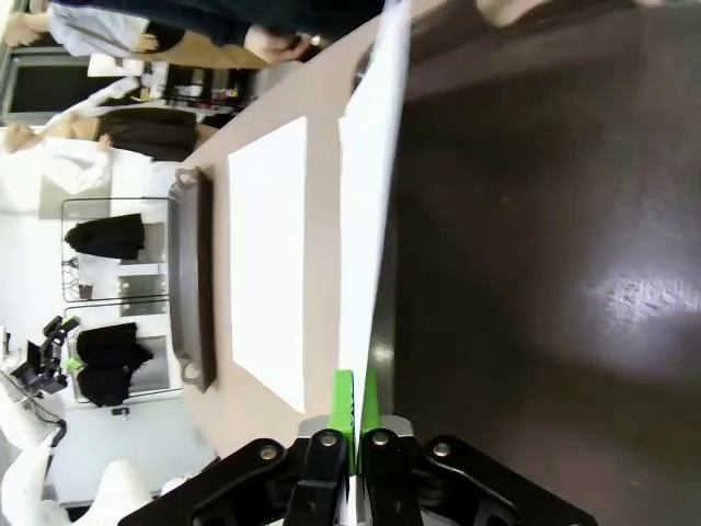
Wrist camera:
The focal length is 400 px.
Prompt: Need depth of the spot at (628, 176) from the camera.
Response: 0.136 m

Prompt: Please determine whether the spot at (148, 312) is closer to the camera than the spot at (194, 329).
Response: nope

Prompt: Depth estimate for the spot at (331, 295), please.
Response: 0.338 m

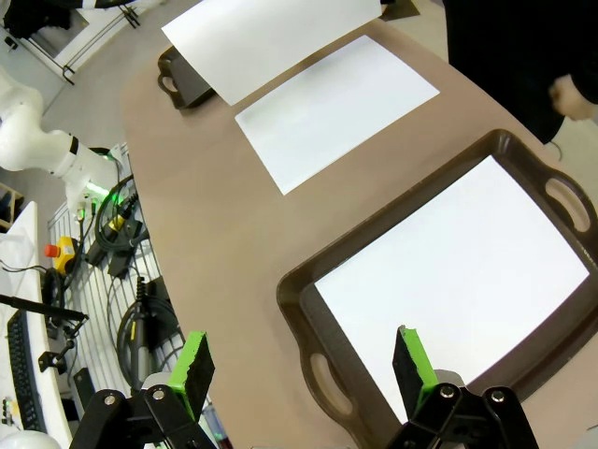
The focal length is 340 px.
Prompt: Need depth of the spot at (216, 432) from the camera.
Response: 0.535 m

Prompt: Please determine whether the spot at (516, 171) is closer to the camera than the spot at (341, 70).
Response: yep

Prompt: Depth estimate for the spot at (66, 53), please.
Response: 3.174 m

